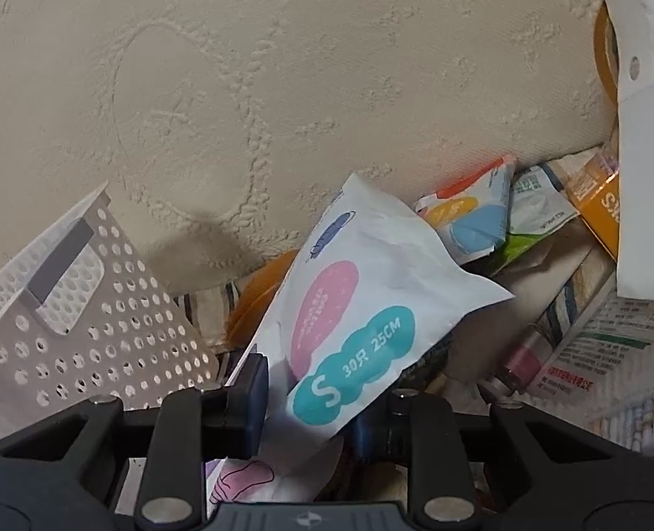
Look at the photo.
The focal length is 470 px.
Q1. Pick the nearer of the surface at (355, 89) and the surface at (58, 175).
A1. The surface at (355, 89)

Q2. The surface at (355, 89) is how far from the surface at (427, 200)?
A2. About 9.0 cm

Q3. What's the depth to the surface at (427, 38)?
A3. About 27.1 cm

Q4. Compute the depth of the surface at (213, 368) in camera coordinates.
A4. About 36.8 cm

